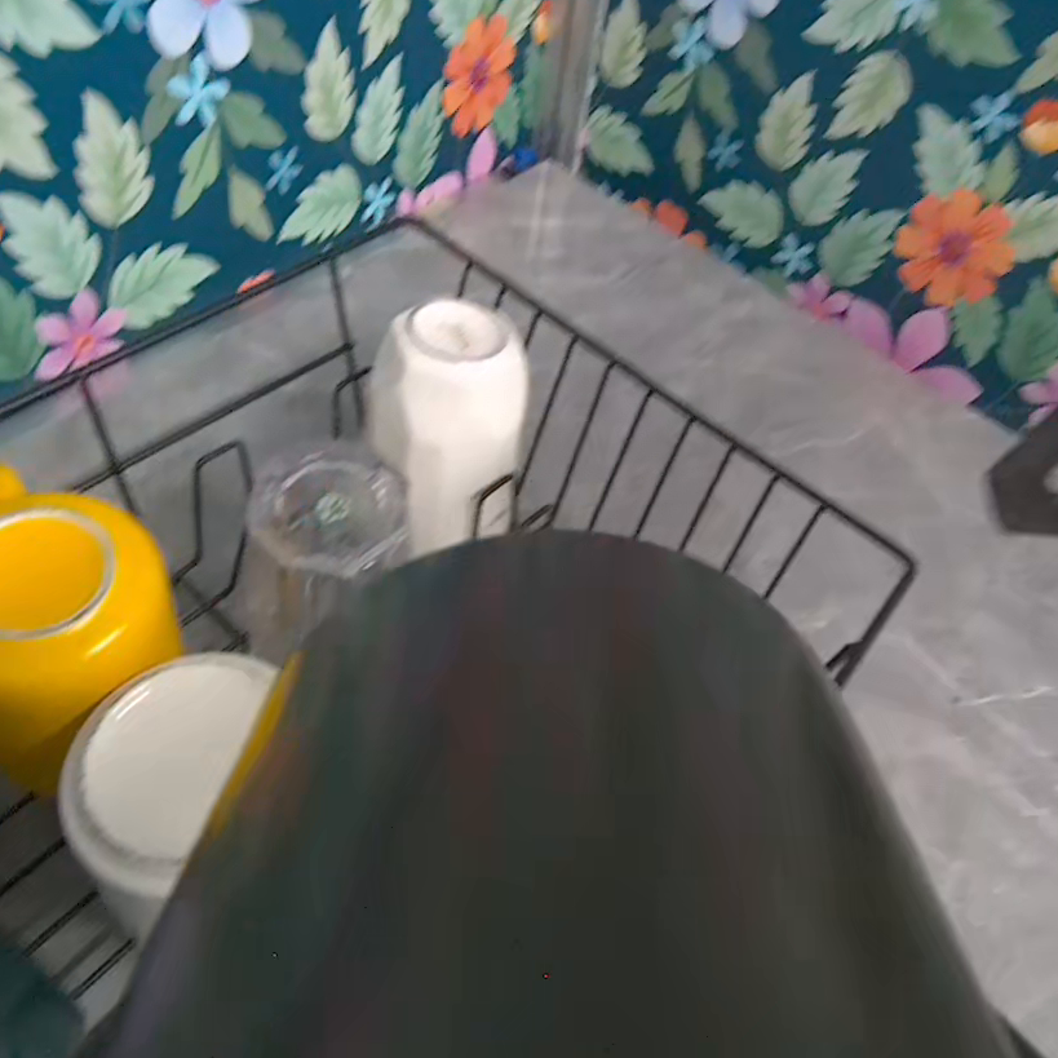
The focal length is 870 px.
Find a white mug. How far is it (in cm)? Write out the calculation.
Pixel: (447, 403)
Endpoints: (369, 418), (520, 437)
Apparent size = √((520 − 369)² + (437 − 418)²) = 152 px
Physical size ≈ 7.1 cm
Depth = focal length × physical size / apparent size = 870 × 7.1 / 152 = 40.6 cm
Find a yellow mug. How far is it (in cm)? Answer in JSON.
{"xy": [41, 603], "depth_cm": 29.7}
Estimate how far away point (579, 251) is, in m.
0.708
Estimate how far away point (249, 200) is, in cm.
59.5
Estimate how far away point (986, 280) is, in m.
0.678
